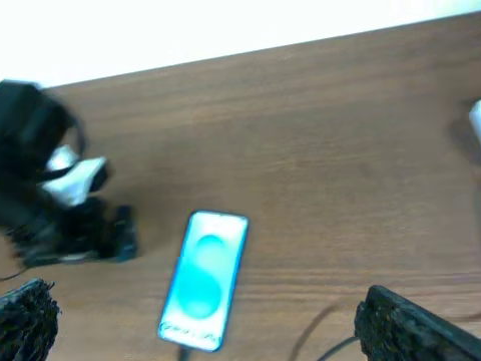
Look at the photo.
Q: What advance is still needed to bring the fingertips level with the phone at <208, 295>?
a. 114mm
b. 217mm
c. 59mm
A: b
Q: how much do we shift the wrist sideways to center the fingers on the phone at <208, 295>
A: 3mm left
